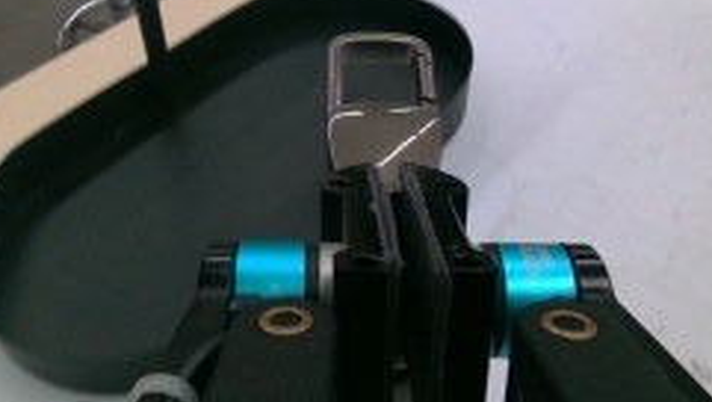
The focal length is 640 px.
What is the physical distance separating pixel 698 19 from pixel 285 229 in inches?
12.69

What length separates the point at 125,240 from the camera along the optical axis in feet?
0.995

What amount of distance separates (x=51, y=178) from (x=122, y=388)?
0.429 ft

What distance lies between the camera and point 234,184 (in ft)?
1.078

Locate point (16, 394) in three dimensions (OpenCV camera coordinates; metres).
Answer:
(-0.138, 0.078, 0.253)

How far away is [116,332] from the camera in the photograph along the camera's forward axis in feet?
0.886

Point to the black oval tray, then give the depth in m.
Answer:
[69, 264], 0.293 m

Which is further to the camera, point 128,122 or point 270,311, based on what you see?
point 128,122

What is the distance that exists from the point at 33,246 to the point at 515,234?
0.754ft

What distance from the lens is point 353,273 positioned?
0.255 feet

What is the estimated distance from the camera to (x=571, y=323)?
0.073 metres

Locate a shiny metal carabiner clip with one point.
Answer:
[379,113]

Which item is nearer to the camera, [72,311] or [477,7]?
[72,311]

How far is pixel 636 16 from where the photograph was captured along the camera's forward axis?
43.9cm

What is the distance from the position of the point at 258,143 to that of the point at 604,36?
0.239 metres

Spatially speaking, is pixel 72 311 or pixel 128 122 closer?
pixel 72 311

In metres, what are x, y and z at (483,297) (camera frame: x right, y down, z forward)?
(0.015, 0.011, 0.077)

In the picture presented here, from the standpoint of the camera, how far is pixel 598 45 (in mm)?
416

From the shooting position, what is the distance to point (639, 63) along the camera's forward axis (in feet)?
1.321
